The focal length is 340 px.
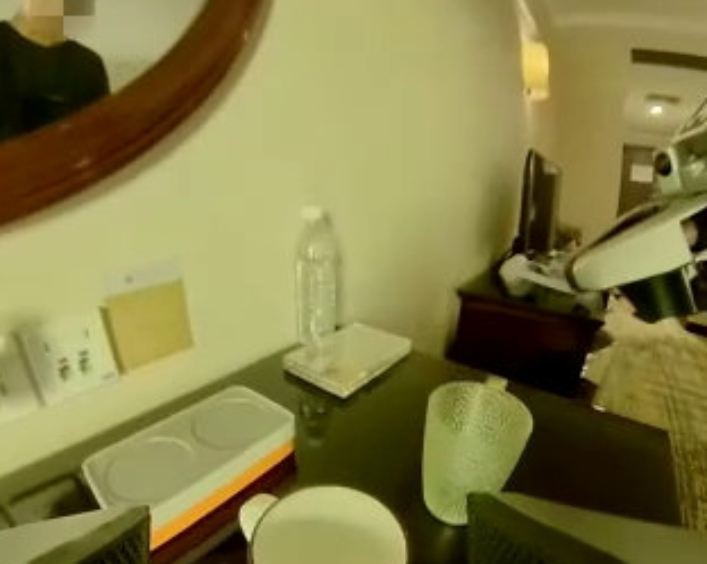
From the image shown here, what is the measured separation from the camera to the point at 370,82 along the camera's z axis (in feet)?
2.15

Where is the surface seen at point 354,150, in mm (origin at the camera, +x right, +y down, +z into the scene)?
(5, -248, 642)

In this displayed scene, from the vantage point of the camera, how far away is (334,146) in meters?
0.59

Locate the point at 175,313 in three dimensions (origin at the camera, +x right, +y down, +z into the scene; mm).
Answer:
(-221, 35, 390)

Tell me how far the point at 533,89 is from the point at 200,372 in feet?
7.80

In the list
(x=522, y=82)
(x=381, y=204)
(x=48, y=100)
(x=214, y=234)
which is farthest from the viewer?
(x=522, y=82)

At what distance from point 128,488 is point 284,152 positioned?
47.3cm

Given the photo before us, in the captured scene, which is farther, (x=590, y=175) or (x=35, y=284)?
(x=590, y=175)

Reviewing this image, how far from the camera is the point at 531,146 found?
2113 mm

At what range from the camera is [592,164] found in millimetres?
3121

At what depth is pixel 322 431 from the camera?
0.35m

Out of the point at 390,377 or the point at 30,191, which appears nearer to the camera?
the point at 30,191

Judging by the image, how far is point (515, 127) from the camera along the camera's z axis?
5.579 feet

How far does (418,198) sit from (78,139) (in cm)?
74.9

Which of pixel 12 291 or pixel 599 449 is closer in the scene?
pixel 12 291

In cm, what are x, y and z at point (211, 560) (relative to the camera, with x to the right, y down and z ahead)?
(-10.0, 20.4, 18.7)

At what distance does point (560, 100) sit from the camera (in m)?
3.06

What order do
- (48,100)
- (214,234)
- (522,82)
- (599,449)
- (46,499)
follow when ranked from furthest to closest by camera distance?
(522,82), (214,234), (599,449), (48,100), (46,499)

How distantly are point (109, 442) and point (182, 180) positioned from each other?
32.5 centimetres

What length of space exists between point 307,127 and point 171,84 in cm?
24.3

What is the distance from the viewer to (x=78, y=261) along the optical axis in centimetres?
29.0

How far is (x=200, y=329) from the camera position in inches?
16.63

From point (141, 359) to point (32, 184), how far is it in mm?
228
